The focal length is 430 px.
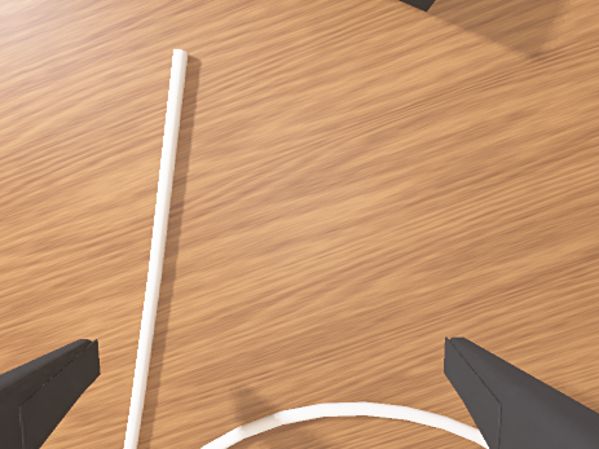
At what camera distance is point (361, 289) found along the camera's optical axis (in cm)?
15.9

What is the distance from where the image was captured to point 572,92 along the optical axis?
0.15 meters

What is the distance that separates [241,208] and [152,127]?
0.04 meters

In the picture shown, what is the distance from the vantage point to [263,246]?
0.16 meters

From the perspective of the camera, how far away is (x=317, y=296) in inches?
6.28

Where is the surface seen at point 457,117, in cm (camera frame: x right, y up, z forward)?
(5.6, 3.8, 15.0)

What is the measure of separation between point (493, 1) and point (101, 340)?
0.614 feet

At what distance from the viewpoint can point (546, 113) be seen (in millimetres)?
149

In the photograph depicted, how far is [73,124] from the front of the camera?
153 millimetres

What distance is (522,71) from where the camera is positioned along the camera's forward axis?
14.7 centimetres

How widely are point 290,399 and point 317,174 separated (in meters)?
0.09

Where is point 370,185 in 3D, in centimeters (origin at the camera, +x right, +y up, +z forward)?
(2.6, 1.4, 15.4)

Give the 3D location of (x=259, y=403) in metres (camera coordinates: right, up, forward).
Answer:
(-0.016, -0.069, 0.166)

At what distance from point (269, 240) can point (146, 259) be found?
0.05 m

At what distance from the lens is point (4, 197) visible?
157 mm

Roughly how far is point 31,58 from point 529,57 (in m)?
0.17

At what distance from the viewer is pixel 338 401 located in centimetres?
16.5

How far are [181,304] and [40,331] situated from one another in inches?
2.21
